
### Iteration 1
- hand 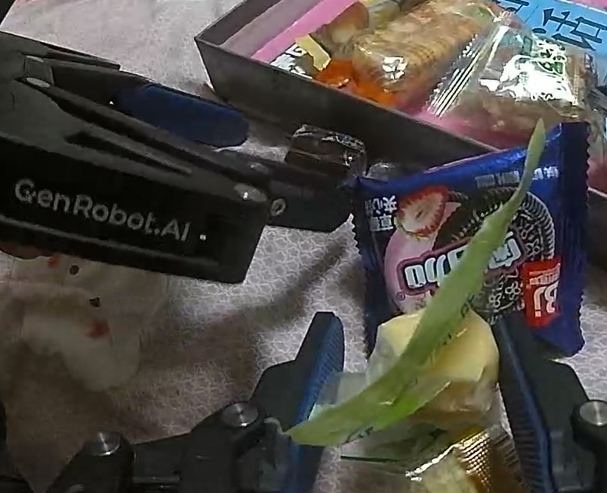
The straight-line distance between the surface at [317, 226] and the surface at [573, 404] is 9.4 cm.
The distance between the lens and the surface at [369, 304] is 14.8 cm.
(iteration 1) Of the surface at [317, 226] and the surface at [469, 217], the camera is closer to the surface at [469, 217].
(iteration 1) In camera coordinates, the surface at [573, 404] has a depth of 7.1 cm.

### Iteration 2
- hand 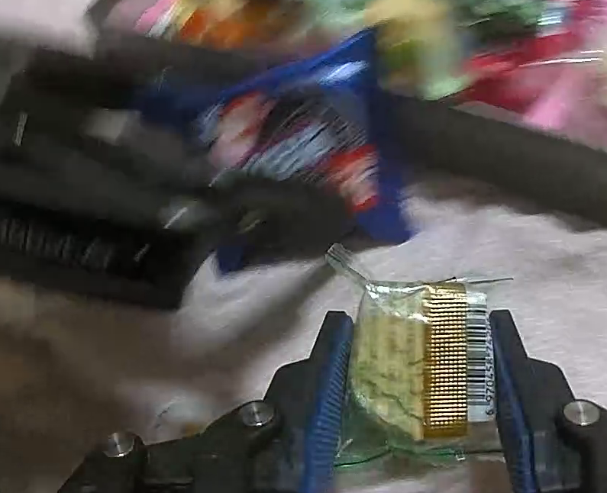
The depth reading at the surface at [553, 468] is 6.3 cm.
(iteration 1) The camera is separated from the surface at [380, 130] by 16.5 cm.
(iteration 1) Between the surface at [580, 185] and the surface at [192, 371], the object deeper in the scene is the surface at [192, 371].
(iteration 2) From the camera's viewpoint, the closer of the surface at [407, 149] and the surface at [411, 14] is the surface at [411, 14].
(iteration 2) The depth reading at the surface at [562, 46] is 14.7 cm.
